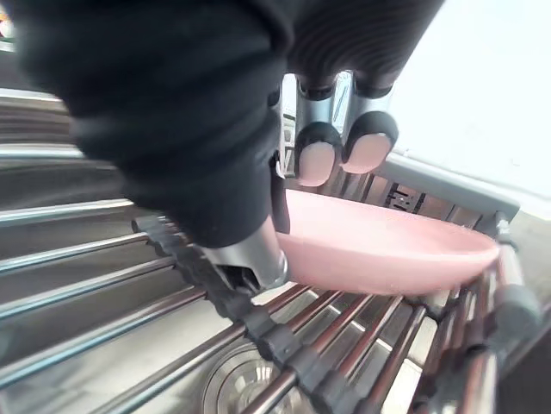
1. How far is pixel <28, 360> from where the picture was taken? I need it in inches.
3.4 in.
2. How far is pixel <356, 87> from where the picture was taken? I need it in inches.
3.9 in.
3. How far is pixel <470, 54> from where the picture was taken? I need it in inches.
13.9 in.
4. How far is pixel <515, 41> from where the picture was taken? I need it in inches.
12.7 in.
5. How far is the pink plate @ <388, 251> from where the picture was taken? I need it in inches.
3.9 in.
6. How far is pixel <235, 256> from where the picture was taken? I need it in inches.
3.2 in.
